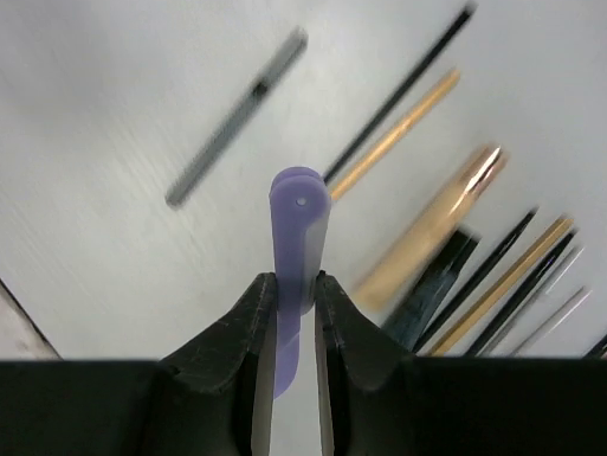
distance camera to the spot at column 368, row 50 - 28.1 cm
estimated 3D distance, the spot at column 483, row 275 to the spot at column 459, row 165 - 7.3 cm
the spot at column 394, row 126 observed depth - 28.8 cm
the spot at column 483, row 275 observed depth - 30.4 cm
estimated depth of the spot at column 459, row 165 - 29.3 cm
